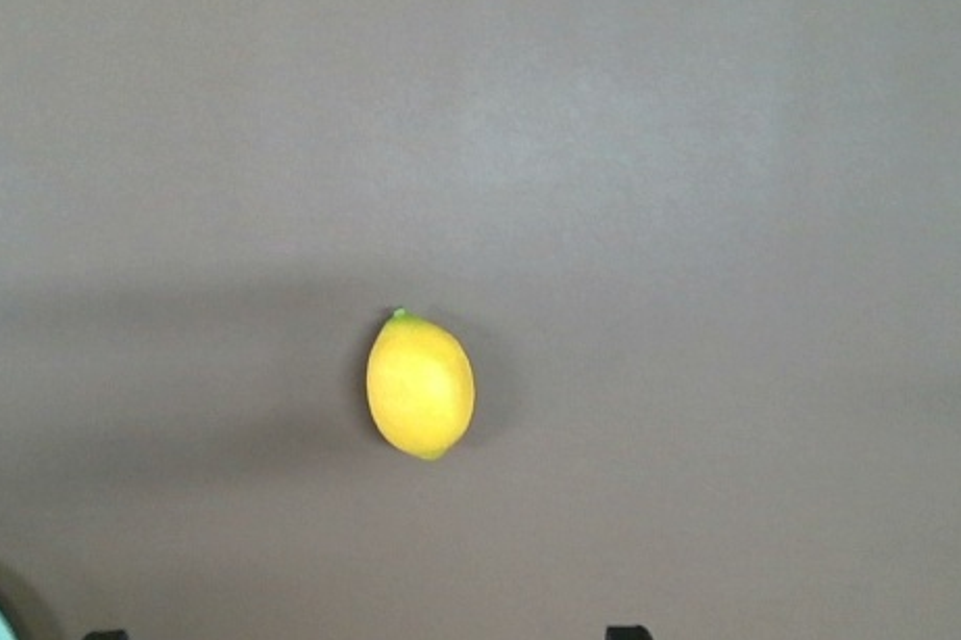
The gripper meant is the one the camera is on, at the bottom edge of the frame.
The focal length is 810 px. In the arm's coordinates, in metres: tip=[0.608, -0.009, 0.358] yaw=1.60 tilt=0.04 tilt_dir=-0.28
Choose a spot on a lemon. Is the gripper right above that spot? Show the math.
Lemon: at (422, 378)
Where the gripper would land: (406, 368)
Gap right in the picture ~ 0.010 m
Gap up in the picture ~ -0.005 m
Picture right, in the arm's axes = (cos(yaw), sin(yaw)) = (cos(1.60), sin(1.60)) = (-0.029, 1.000)
Picture up, in the arm's axes = (-sin(yaw), cos(yaw)) = (-1.000, -0.029)
Move = gap right * picture right + gap up * picture up = 0.010 * (-0.029, 1.000) + (-0.005) * (-1.000, -0.029) = (0.005, 0.010) m
Target = tip + move = (0.608, -0.009) + (0.005, 0.010) = (0.613, 0.001) m
Distance to move = sqrt(0.005**2 + 0.010**2) = 0.011 m
Lined up (within 0.02 m)? 0.011 < 0.02, so yes
